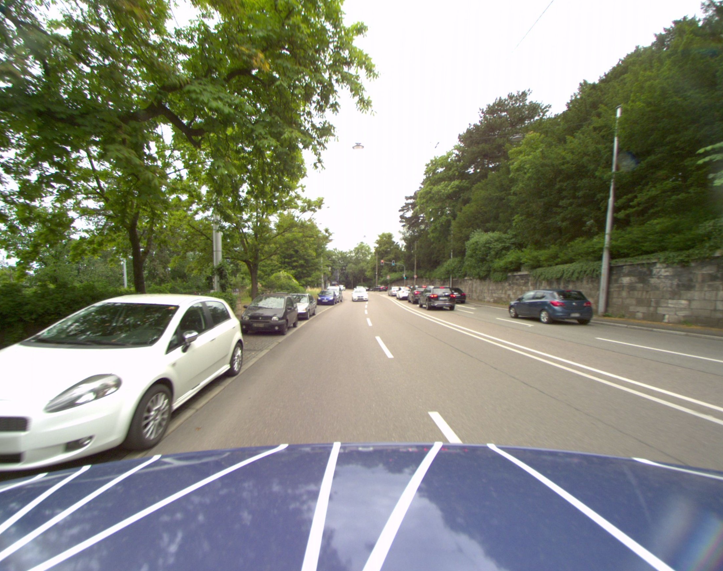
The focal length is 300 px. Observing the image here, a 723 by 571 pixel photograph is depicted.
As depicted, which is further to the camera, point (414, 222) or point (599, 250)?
point (414, 222)

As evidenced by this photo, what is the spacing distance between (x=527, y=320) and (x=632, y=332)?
365cm

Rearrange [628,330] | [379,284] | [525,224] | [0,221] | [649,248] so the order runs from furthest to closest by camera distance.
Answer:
[379,284] > [525,224] > [649,248] > [628,330] > [0,221]

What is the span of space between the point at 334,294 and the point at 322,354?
70.6 feet

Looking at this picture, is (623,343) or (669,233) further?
(669,233)

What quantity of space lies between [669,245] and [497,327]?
6560 millimetres

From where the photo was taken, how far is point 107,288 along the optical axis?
28523mm

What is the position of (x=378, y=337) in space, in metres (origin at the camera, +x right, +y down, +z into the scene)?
(0.53, 1.80, 10.45)

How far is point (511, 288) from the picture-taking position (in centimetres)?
2363

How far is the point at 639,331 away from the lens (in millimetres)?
11434

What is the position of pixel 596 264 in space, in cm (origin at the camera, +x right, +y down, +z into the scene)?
(1112, -99, 1538)

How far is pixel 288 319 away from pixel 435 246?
43921 mm

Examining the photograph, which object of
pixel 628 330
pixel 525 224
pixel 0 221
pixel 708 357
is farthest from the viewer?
pixel 525 224

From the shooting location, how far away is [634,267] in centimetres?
1354

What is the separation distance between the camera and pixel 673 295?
11973 mm

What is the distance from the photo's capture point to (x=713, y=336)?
32.5ft

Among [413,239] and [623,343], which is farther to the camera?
[413,239]

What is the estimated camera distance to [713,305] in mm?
10684

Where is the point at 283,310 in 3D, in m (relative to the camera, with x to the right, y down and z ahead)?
(-2.87, 0.90, 10.62)

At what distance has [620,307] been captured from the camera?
46.0ft

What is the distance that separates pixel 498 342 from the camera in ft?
30.5

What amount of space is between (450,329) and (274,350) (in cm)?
708

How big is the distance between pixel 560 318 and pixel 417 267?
54651 mm
